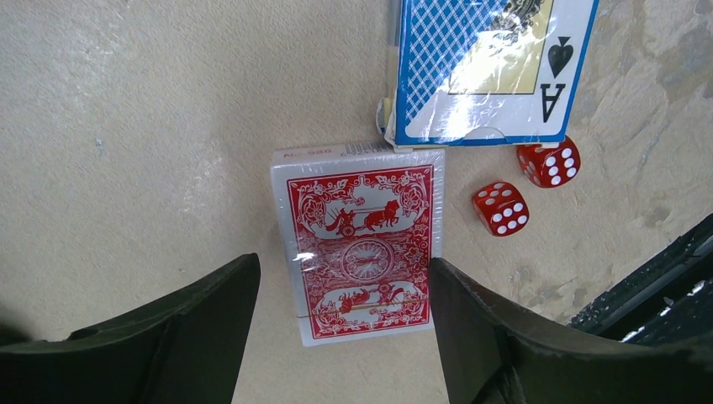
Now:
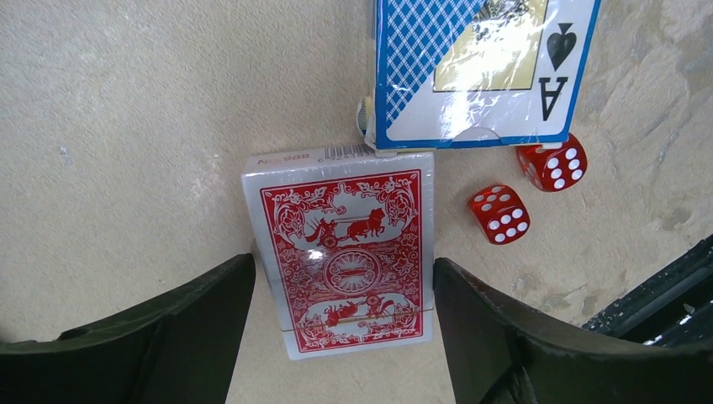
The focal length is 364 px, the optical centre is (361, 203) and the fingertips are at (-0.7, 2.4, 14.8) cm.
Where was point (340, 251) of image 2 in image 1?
[357, 240]
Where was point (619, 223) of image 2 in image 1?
[606, 220]
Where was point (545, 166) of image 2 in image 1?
[543, 164]
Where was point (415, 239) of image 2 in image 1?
[426, 230]
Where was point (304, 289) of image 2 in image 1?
[321, 276]
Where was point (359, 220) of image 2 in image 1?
[376, 210]
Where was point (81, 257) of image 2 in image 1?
[106, 246]
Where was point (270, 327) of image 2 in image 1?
[282, 317]
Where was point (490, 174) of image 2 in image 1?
[492, 172]
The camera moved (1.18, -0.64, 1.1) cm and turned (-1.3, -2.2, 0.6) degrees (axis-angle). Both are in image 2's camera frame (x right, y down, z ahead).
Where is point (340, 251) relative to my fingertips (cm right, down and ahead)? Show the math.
Same point in image 1: (357, 240)
Lens distortion: small
With the camera's turn undone = (357, 240) rotated by (1.3, 2.2, -0.6) degrees = (371, 232)
Disparity in x = 371 − 340 = 31 px
Pixels from centre = 371 − 361 = 10 px
Depth = (focal length × move right − pixels from centre × move ahead) ÷ disparity = (364 × 1.18 − 10 × 1.1) ÷ 31 = (429.52 − 11) ÷ 31 = 418.52 ÷ 31 = 13.5 cm
Right of the camera = (x − centre x) × depth ÷ focal length = (340 − 361) × 13.5 ÷ 364 = -0.8 cm
Down from the camera = (y − centre y) × depth ÷ focal length = (251 − 203) × 13.5 ÷ 364 = 1.8 cm
From the fingertips = (right, down, depth) − fingertips = (-0.8, 1.8, 13.5) − (-0.7, 2.4, 14.8) = (-0.1, -0.6, -1.3) cm
If I closed now, would that point be between the fingertips? maybe
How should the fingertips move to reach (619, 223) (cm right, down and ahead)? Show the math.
Same point in image 1: (606, 220)
Lens distortion: small
With the camera's turn undone = (606, 220) rotated by (1.3, 2.2, -0.6) degrees = (627, 209)
Disparity in y = 209 − 223 = -14 px
Pixels from centre = 209 − 203 = 6 px
Depth = (focal length × move down − pixels from centre × move ahead) ÷ disparity = (364 × (-0.64) − 6 × 1.1) ÷ (-14) = (-232.96 − 6.6) ÷ (-14) = -239.56 ÷ (-14) = 17.1 cm
Right of the camera ≈ 12.3 cm
Down from the camera ≈ 0.9 cm
From the fingertips = (right, down, depth) − fingertips = (12.3, 0.9, 17.1) − (-0.7, 2.4, 14.8) = (13.0, -1.5, 2.3) cm
If I closed now, would that point be between the fingertips? no
